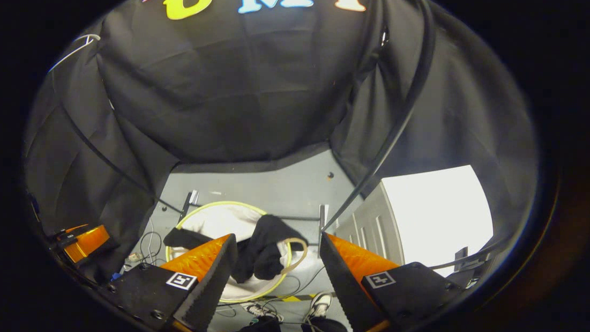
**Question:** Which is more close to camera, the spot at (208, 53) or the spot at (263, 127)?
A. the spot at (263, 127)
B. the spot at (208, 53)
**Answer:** B

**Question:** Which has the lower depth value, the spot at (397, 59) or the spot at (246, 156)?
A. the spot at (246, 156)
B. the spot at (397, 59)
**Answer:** B

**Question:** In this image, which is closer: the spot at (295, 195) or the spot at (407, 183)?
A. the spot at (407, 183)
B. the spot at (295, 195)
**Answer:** A

